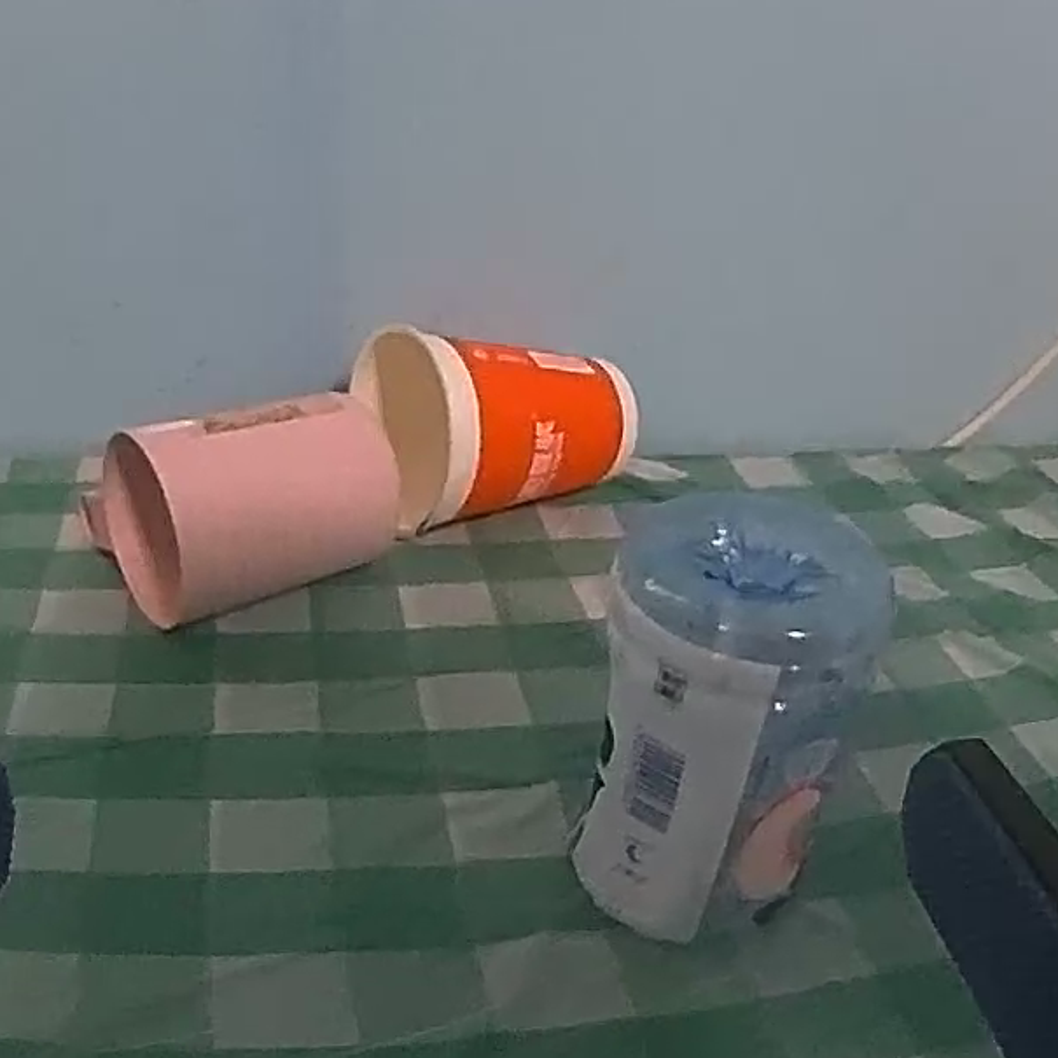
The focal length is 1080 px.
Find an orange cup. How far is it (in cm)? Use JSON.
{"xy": [481, 424], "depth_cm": 43.3}
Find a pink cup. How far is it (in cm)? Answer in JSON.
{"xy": [219, 509], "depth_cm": 36.5}
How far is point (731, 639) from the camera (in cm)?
23.1
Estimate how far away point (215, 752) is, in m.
0.331
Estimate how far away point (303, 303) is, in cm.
50.3
